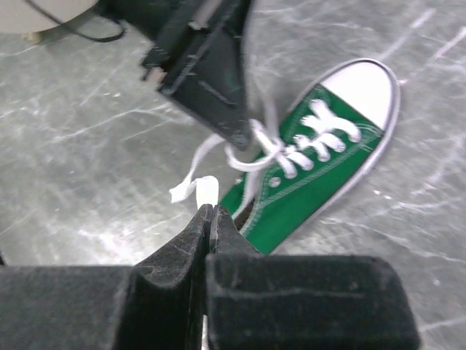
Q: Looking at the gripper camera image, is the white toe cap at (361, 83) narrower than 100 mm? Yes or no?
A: yes
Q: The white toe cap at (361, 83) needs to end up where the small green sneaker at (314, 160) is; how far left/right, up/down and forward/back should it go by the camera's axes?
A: left 46 mm, down 70 mm, back 12 mm
